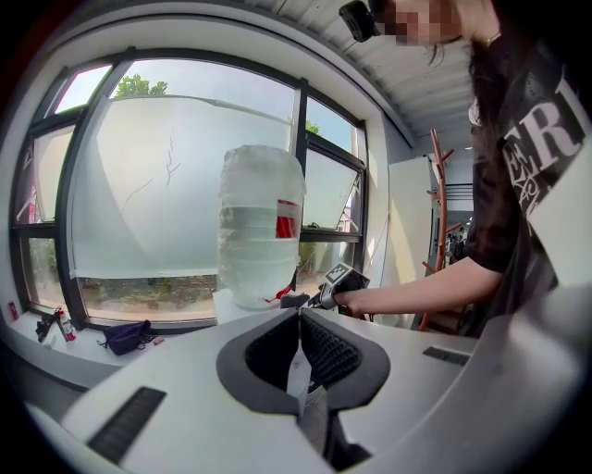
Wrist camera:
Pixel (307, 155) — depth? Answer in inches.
43.3
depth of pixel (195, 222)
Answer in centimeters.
75.9
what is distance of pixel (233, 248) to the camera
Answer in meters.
0.334
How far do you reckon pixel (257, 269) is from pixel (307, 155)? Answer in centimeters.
111.0
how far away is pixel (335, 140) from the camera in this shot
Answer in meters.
1.328
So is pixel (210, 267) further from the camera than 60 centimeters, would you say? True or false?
True
